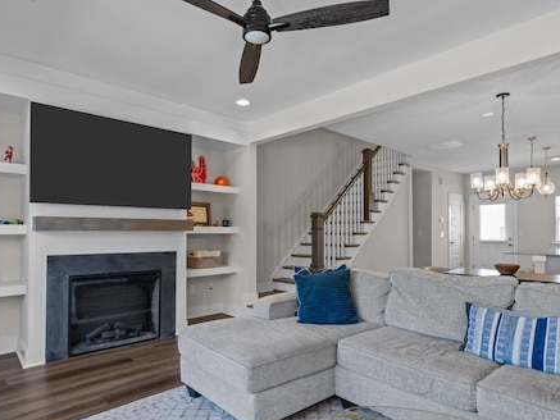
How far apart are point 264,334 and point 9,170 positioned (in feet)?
9.02

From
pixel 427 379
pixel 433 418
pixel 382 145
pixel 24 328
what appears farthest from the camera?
pixel 382 145

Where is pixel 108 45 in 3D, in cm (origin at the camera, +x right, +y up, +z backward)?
(-138, 132, -326)

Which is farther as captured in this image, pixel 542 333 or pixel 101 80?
pixel 101 80

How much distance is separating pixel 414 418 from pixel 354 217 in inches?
190

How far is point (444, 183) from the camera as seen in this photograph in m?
8.92

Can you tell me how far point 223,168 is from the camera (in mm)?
5506

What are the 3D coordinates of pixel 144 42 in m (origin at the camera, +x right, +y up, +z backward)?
(-1.07, 1.32, -3.20)

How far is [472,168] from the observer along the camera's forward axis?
8.71m

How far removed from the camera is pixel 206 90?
13.7 feet

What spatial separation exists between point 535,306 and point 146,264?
11.7 ft

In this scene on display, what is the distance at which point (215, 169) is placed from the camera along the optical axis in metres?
5.46

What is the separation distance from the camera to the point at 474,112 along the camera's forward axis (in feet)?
15.6

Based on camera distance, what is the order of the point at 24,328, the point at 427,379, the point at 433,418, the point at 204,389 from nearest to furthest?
the point at 433,418 → the point at 427,379 → the point at 204,389 → the point at 24,328

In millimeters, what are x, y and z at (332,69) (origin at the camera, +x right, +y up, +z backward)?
(492, 1286, -3623)

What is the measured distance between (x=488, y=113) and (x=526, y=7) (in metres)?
2.39

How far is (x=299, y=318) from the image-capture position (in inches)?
118

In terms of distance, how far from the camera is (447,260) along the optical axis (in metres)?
8.89

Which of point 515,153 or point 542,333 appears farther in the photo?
point 515,153

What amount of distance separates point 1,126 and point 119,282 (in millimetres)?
1872

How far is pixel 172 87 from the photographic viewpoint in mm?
4138

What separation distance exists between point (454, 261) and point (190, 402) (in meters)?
8.18

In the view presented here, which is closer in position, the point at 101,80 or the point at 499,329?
the point at 499,329
